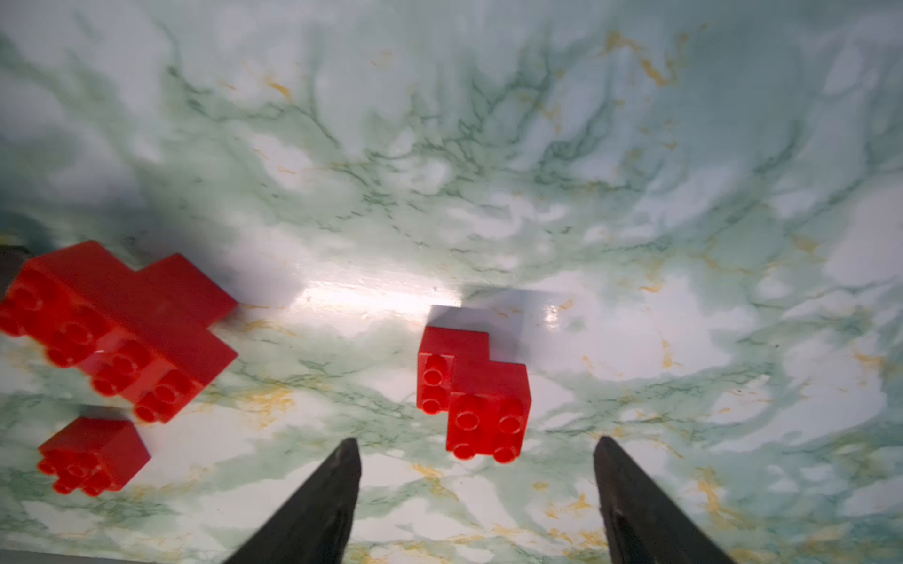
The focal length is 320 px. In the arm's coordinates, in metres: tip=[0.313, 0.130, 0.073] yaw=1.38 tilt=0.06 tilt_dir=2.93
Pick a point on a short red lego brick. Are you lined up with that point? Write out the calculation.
Short red lego brick: at (95, 453)
Where the gripper would land: (467, 402)
Offset right in the image ~ -0.194 m
Offset up in the image ~ -0.062 m
Image right, in the arm's axes = (cos(yaw), sin(yaw)) = (cos(1.38), sin(1.38)) = (0.190, 0.982)
Image up, in the arm's axes = (-sin(yaw), cos(yaw)) = (-0.982, 0.190)
Move = offset right * image right + offset up * image up = -0.194 * (0.190, 0.982) + (-0.062) * (-0.982, 0.190) = (0.024, -0.202) m
New position = tip + move = (0.313, 0.130) + (0.024, -0.202) = (0.337, -0.072) m
Distance to move = sqrt(0.024**2 + (-0.202)**2) = 0.203 m
Lined up (within 0.02 m)? 0.203 >= 0.02, so no
